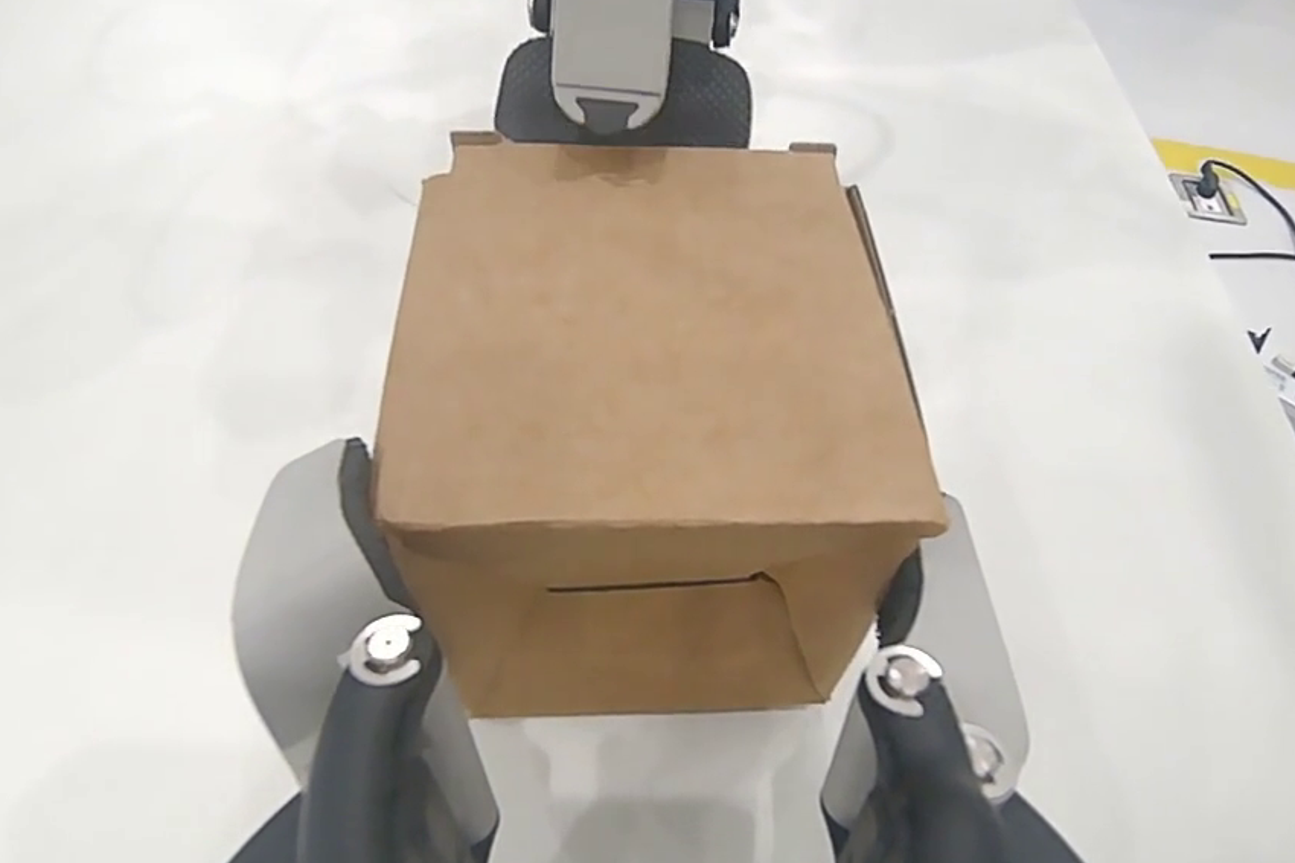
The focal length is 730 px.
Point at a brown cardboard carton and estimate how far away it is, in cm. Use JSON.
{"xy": [658, 467], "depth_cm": 9.9}
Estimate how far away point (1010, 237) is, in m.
0.275
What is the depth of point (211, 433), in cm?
19.6
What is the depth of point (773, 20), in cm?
34.9
